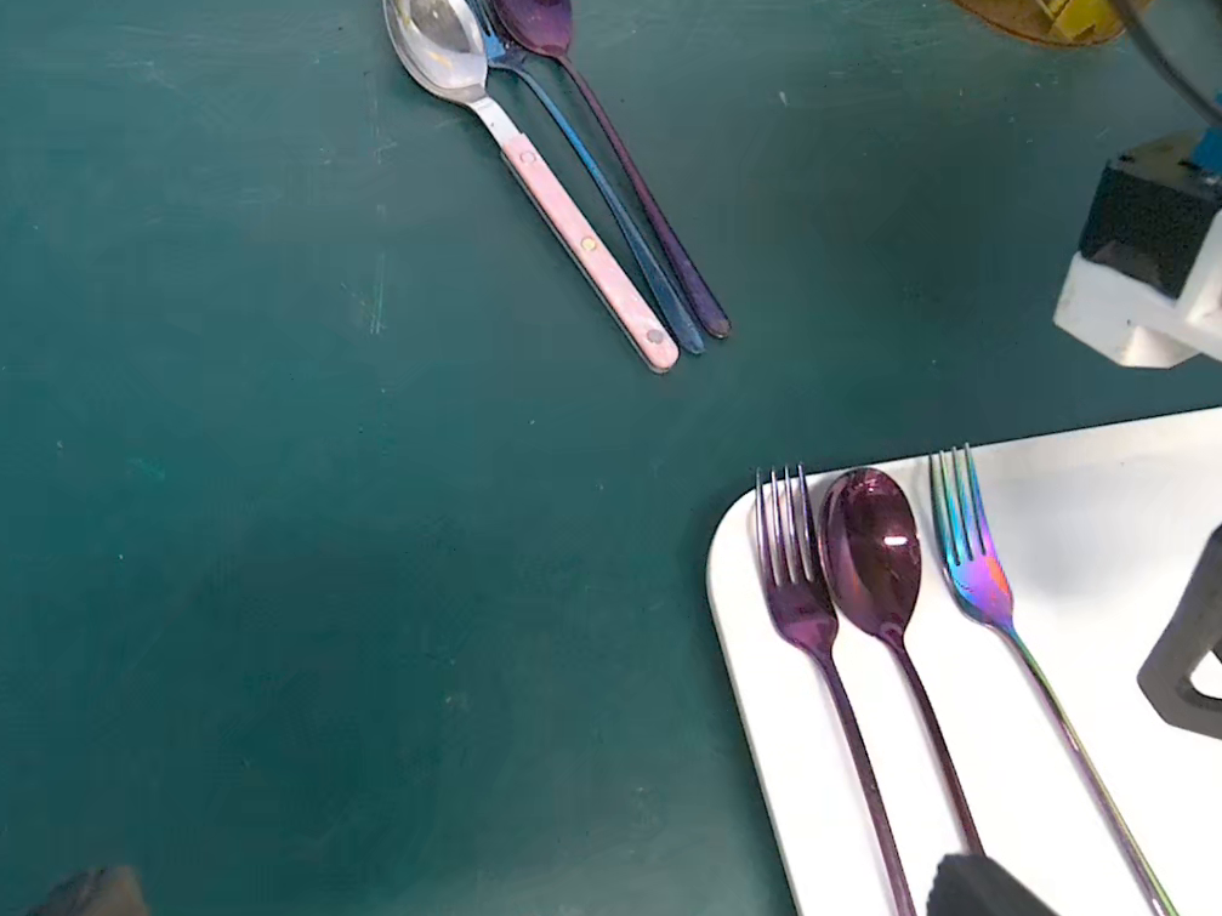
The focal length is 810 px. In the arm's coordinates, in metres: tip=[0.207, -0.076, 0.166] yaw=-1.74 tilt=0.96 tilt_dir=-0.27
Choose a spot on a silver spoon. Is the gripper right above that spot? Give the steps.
Silver spoon: pixel (435, 29)
Going straight down, the gripper lands at: (455, 856)
Offset right in the picture ≈ -0.024 m
Offset up in the picture ≈ 0.294 m
Picture right, in the arm's axes = (cos(yaw), sin(yaw)) = (cos(-1.74), sin(-1.74)) = (-0.168, -0.986)
Picture up, in the arm's axes = (-sin(yaw), cos(yaw)) = (0.986, -0.168)
Move = offset right × picture right + offset up × picture up = -0.024 × (-0.168, -0.986) + 0.294 × (0.986, -0.168) = (0.294, -0.026) m
New position = tip + move = (0.207, -0.076) + (0.294, -0.026) = (0.501, -0.102) m
Length of the move = √(0.294² + (-0.026)²) = 0.295 m
Lined up (within 0.02 m)? 0.295 ≥ 0.02, so no
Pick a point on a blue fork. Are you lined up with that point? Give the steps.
Blue fork: pixel (661, 282)
Going straight down, the gripper lands at: (455, 856)
Offset right in the picture ≈ 0.073 m
Offset up in the picture ≈ 0.190 m
Picture right, in the arm's axes = (cos(yaw), sin(yaw)) = (cos(-1.74), sin(-1.74)) = (-0.168, -0.986)
Picture up, in the arm's axes = (-sin(yaw), cos(yaw)) = (0.986, -0.168)
Move = offset right × picture right + offset up × picture up = 0.073 × (-0.168, -0.986) + 0.190 × (0.986, -0.168) = (0.175, -0.104) m
New position = tip + move = (0.207, -0.076) + (0.175, -0.104) = (0.382, -0.180) m
Length of the move = √(0.175² + (-0.104)²) = 0.204 m
Lined up (within 0.02 m)? 0.204 ≥ 0.02, so no
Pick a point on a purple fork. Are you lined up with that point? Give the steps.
Purple fork: pixel (799, 601)
Going straight down, the gripper lands at: (455, 856)
Offset right in the picture ≈ 0.112 m
Offset up in the picture ≈ 0.071 m
Picture right, in the arm's axes = (cos(yaw), sin(yaw)) = (cos(-1.74), sin(-1.74)) = (-0.168, -0.986)
Picture up, in the arm's axes = (-sin(yaw), cos(yaw)) = (0.986, -0.168)
Move = offset right × picture right + offset up × picture up = 0.112 × (-0.168, -0.986) + 0.071 × (0.986, -0.168) = (0.051, -0.122) m
New position = tip + move = (0.207, -0.076) + (0.051, -0.122) = (0.258, -0.198) m
Length of the move = √(0.051² + (-0.122)²) = 0.132 m
Lined up (within 0.02 m)? 0.132 ≥ 0.02, so no
